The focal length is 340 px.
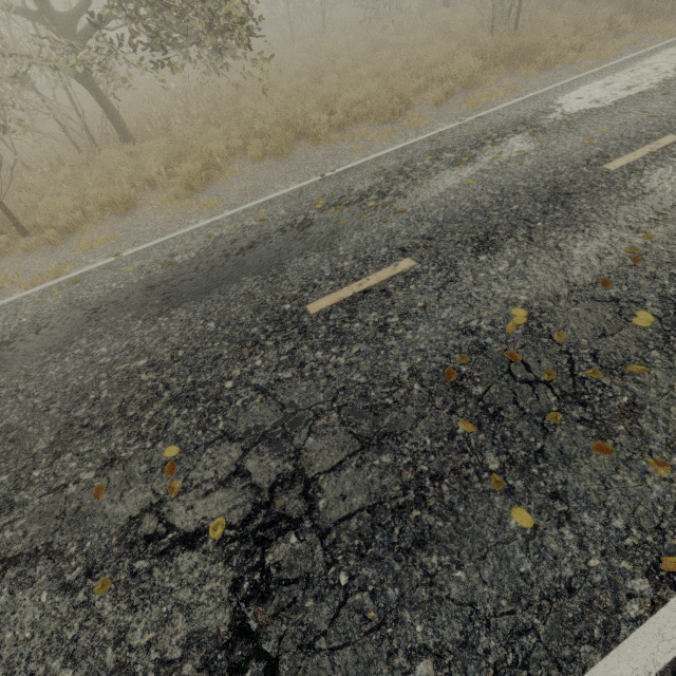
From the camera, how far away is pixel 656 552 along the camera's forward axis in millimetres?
2158

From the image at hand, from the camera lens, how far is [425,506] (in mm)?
2510

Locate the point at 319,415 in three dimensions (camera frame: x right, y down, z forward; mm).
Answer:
(-170, 715, 3113)

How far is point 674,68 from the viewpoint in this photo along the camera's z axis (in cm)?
732

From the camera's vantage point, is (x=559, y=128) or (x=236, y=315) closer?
(x=236, y=315)

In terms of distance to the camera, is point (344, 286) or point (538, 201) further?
point (538, 201)

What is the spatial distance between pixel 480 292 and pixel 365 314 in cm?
130

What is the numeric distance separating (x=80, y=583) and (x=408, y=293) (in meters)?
3.91

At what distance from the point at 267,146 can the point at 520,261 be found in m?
7.25

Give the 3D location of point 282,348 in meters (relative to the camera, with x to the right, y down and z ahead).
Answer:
(-0.61, 0.11, 3.74)

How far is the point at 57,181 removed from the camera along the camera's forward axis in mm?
9414

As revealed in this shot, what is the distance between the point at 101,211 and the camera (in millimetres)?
7816

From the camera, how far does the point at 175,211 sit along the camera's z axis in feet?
23.8

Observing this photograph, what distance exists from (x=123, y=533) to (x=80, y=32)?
40.1 ft

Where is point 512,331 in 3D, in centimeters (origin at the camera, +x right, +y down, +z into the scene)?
(174, -7, 337)

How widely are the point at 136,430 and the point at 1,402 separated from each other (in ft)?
6.59

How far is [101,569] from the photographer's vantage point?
256cm

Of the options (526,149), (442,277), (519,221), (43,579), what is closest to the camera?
(43,579)

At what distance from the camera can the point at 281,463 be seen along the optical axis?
288 cm

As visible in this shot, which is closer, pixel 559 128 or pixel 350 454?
pixel 350 454

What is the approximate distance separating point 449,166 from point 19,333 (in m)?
7.32

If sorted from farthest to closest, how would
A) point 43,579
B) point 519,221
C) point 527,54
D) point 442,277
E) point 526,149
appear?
point 527,54
point 526,149
point 519,221
point 442,277
point 43,579

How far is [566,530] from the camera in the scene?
2295mm
